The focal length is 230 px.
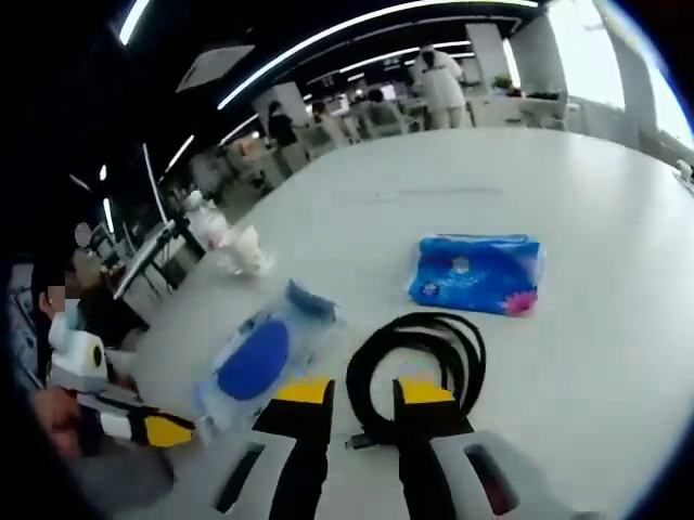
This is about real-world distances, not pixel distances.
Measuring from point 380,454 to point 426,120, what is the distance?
2.922 meters

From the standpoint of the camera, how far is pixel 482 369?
13.7cm

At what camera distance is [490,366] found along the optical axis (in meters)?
0.145

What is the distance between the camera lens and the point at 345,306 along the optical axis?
0.812 ft

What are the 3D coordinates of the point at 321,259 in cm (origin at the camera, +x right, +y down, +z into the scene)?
(-5.2, -1.7, 33.0)

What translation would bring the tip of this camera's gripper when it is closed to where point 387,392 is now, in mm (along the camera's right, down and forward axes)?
(12, 40, 34)

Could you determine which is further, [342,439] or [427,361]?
[427,361]

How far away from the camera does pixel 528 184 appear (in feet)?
0.985

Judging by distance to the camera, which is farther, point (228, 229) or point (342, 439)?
point (228, 229)

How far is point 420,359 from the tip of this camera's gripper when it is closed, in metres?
0.063

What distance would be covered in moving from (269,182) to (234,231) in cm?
387.6

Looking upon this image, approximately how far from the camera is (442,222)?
0.298 metres

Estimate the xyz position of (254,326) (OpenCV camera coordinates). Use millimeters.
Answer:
(-129, 69, 262)

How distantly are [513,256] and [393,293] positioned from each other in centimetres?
13.0

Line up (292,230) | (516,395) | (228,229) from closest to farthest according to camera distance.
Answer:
1. (516,395)
2. (228,229)
3. (292,230)

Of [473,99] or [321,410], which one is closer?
[321,410]

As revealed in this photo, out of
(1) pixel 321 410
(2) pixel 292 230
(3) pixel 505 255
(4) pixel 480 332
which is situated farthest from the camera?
(2) pixel 292 230

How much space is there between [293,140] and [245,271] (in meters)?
3.118

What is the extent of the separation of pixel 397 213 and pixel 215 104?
195.16 inches

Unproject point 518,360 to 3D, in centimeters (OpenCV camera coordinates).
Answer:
(12.6, 7.0, 13.8)

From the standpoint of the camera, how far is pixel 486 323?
17.4 centimetres

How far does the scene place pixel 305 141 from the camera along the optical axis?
2.457 metres

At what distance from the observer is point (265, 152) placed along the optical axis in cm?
349.0

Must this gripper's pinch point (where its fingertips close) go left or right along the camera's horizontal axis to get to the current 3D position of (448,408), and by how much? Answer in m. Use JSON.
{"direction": "right", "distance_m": 0.025}

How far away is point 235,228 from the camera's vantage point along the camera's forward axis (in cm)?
35.4

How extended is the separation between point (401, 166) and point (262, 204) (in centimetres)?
46.9

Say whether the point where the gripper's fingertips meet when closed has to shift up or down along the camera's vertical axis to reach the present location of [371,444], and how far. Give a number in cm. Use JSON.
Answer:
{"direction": "down", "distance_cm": 5.9}
